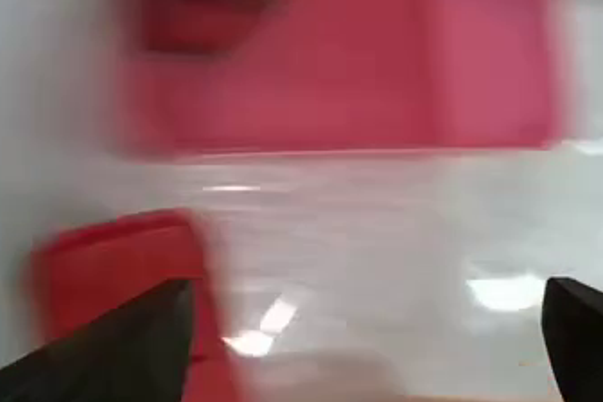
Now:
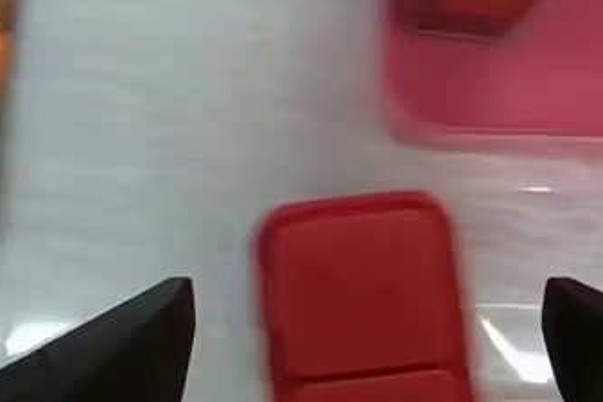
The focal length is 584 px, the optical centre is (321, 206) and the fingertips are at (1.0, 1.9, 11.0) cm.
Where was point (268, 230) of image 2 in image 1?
[48, 256]
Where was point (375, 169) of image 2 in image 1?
[121, 180]
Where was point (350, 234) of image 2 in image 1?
[131, 250]
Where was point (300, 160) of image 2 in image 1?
[43, 177]
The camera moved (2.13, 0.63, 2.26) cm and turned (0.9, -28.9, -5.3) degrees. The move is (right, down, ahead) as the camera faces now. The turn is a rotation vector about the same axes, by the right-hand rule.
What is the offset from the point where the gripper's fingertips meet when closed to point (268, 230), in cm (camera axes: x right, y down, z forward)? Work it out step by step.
In image 1: (48, 256)
Lens distortion: small
With the camera's turn undone = (48, 256) rotated by (-0.9, 28.9, 5.3) degrees = (356, 250)
Parallax in x = 356 - 268 = 88 px
Pixels from centre = 356 - 321 = 35 px
Depth = (focal length · move right - pixels from centre · move ahead) / parallax = (584 · 2.13 - 35 · 2.26) / 88 = (1243.92 - 79.1) / 88 = 1164.82 / 88 = 13.2 cm
Right of the camera = (x - centre x) · depth / focal length = (268 - 321) · 13.2 / 584 = -1.2 cm
Down from the camera = (y - centre y) · depth / focal length = (230 - 206) · 13.2 / 584 = 0.5 cm
From the fingertips = (right, down, depth) - fingertips = (-1.2, 0.5, 13.2) - (1.0, 1.9, 11.0) = (-2.2, -1.4, 2.2) cm
Is that point where the fingertips would close? no
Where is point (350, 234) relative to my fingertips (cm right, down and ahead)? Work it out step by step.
In image 1: (131, 250)
Lens distortion: small
With the camera's turn undone = (131, 250) rotated by (-0.9, 28.9, 5.3) degrees = (429, 254)
Parallax in x = 429 - 350 = 79 px
Pixels from centre = 429 - 321 = 108 px
Depth = (focal length · move right - pixels from centre · move ahead) / parallax = (584 · 2.13 - 108 · 2.26) / 79 = (1243.92 - 244.08) / 79 = 999.84 / 79 = 12.7 cm
Right of the camera = (x - centre x) · depth / focal length = (350 - 321) · 12.7 / 584 = 0.6 cm
Down from the camera = (y - centre y) · depth / focal length = (234 - 206) · 12.7 / 584 = 0.6 cm
From the fingertips = (right, down, depth) - fingertips = (0.6, 0.6, 12.7) - (1.0, 1.9, 11.0) = (-0.4, -1.3, 1.7) cm
Is that point where the fingertips would close? no
